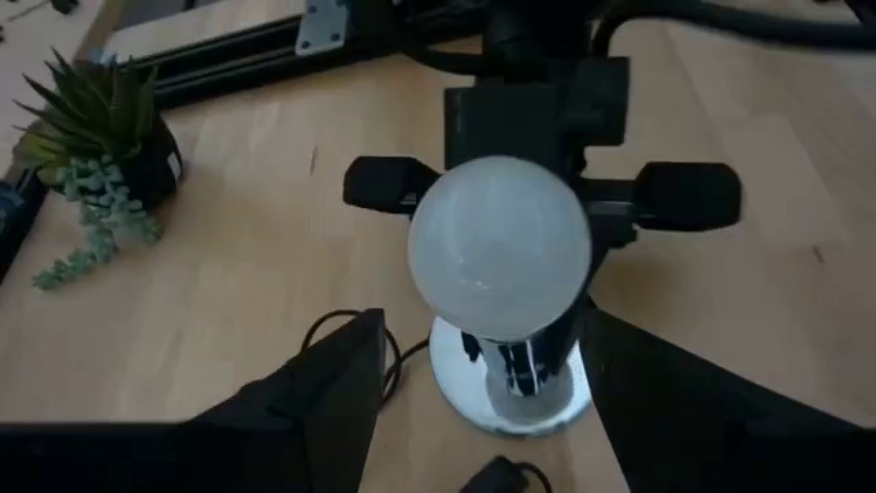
The TCP must translate sideways to align with the lightbulb located at (500, 247), by 0.7 cm right.
Measured in the wrist cam image, the lightbulb located at (500, 247)'s vertical distance from the end effector's aim line is 1.2 cm up.
The fingertips would come level with the lightbulb located at (500, 247) after a forward move of 2.5 cm.
